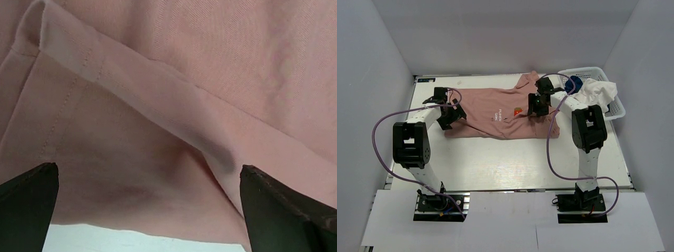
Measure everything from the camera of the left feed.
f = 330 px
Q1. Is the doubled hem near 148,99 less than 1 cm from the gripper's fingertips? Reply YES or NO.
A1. NO

